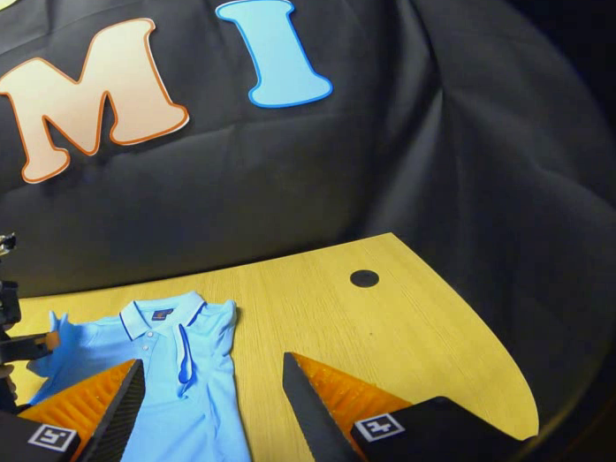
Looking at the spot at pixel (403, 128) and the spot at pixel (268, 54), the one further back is the spot at pixel (403, 128).
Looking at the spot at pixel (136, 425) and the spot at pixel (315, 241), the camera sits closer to the spot at pixel (136, 425).
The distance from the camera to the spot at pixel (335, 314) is 44.7 cm.
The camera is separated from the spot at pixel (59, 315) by 41.5 cm.
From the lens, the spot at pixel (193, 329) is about 40.7 cm away.
